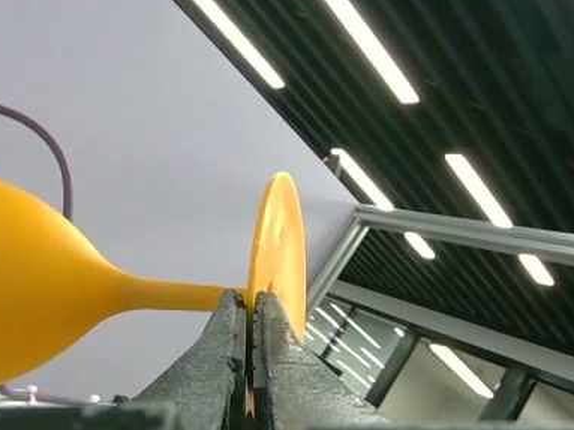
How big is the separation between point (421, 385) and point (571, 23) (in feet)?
11.362

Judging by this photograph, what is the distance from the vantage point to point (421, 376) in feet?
15.885

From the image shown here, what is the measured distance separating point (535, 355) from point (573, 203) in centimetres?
199.3

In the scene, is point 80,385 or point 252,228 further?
point 252,228

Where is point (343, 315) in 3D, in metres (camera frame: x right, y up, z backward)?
(0.510, -0.911, -5.338)

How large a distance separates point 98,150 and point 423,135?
250.9 cm

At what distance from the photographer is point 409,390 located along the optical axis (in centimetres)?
482.4

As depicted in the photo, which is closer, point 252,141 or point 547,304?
point 252,141

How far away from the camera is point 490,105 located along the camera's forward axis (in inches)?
101.56

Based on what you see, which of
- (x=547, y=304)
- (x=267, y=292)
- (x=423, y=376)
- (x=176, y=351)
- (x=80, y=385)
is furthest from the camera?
(x=423, y=376)

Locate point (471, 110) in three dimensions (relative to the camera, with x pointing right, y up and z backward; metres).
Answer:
(0.836, 0.477, -2.728)

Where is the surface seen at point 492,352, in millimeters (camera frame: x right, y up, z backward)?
(1581, -1067, -4596)

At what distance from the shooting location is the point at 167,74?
2.853 ft

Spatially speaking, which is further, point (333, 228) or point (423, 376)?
point (423, 376)

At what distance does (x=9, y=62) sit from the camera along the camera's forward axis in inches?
29.28

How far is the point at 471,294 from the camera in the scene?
454.7cm

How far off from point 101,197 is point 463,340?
4.337 meters

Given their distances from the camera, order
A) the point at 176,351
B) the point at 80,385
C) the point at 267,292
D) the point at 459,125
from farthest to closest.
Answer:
the point at 459,125 > the point at 176,351 > the point at 80,385 > the point at 267,292

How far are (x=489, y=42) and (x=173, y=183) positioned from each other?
1.769 meters

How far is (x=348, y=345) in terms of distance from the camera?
5.185 m

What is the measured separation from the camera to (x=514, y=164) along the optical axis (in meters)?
2.867

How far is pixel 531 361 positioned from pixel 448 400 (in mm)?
689

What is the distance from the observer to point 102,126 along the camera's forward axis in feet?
2.698
